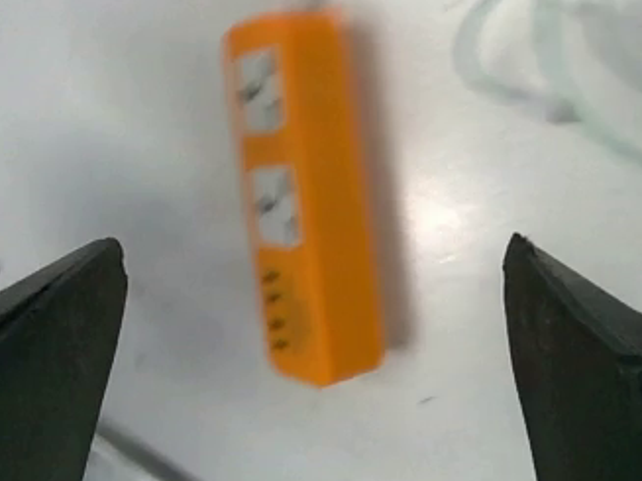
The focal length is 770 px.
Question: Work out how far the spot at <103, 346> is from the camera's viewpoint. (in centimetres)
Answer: about 14.2 cm

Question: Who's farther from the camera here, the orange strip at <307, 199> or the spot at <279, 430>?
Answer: the spot at <279, 430>

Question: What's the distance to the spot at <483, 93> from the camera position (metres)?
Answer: about 0.323 m

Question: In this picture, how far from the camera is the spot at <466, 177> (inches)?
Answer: about 13.2 in

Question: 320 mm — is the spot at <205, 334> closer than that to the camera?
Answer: no

